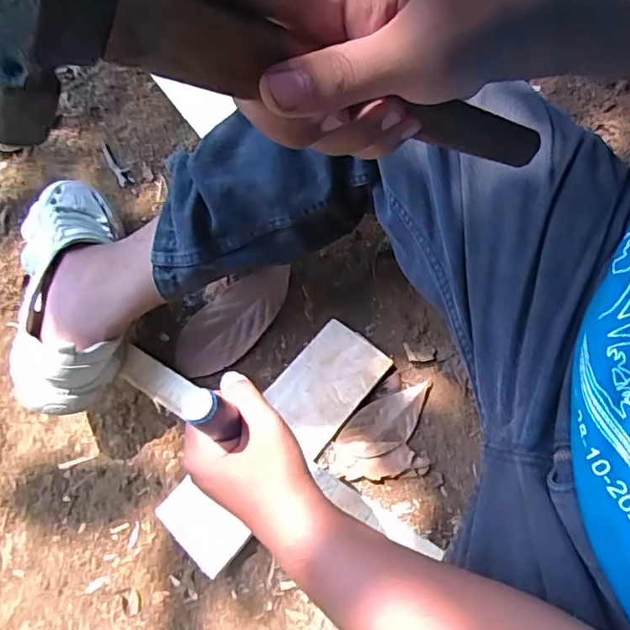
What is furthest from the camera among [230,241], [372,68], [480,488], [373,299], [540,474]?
[373,299]

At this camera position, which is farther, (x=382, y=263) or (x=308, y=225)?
(x=382, y=263)

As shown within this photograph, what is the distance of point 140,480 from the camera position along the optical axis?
0.645m

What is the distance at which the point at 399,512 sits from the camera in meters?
0.570

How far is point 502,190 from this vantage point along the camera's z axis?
41.1 cm

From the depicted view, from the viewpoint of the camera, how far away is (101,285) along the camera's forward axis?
0.550 m

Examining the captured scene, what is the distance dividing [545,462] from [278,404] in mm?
331

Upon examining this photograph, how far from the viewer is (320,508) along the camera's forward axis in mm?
371

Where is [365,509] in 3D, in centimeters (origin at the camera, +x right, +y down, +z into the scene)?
(5.1, 18.1, 53.9)

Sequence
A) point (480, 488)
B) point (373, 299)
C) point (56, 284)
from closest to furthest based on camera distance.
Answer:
point (480, 488) → point (56, 284) → point (373, 299)

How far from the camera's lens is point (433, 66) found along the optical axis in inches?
7.61

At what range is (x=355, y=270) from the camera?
662 millimetres

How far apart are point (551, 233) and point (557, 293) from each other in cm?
4.9

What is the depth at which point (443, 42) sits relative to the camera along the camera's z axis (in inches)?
7.56

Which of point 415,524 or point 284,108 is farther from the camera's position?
point 415,524

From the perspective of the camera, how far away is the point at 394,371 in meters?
0.627

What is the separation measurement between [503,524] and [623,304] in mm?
192

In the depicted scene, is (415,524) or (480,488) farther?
(415,524)

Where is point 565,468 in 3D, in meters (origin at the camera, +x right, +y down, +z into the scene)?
(0.156, 0.094, 0.332)

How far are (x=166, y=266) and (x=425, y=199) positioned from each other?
0.813ft

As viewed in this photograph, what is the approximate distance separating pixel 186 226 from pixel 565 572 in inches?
15.62

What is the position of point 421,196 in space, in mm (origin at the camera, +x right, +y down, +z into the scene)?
(89, -99, 436)

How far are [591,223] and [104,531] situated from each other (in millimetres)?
578
